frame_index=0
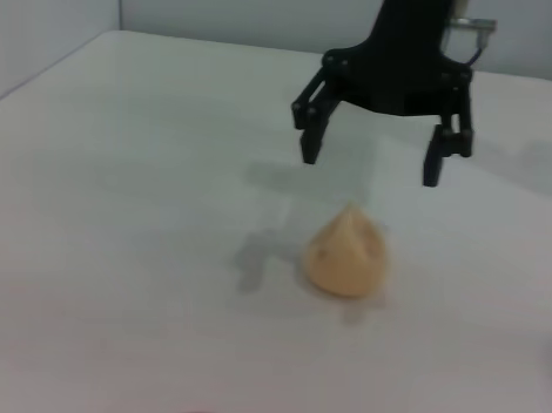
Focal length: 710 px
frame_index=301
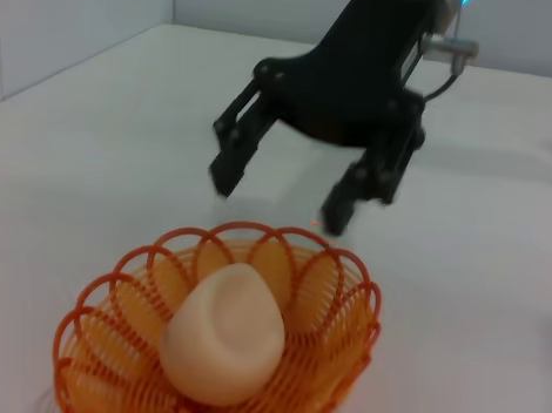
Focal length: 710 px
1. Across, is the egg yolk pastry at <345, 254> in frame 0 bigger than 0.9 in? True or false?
True
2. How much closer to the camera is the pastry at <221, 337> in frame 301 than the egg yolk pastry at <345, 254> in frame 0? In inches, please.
5.4
